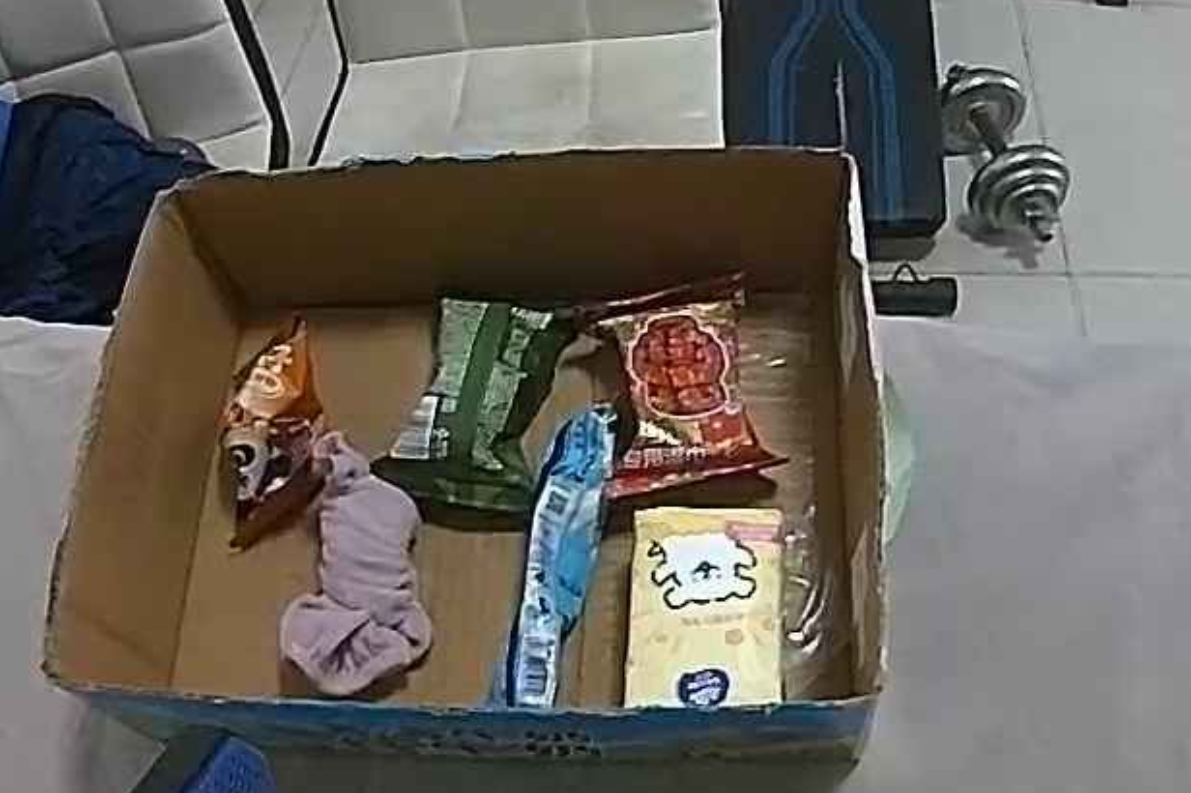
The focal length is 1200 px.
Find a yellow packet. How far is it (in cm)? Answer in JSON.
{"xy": [702, 610], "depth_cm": 47.7}
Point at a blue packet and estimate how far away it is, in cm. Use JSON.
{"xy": [561, 552], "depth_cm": 51.7}
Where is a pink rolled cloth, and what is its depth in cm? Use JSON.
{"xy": [358, 583], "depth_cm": 48.9}
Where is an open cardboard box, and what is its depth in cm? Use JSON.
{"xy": [132, 438], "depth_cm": 48.7}
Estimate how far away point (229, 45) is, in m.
1.05
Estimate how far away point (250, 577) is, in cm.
53.0
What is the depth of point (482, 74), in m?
1.16
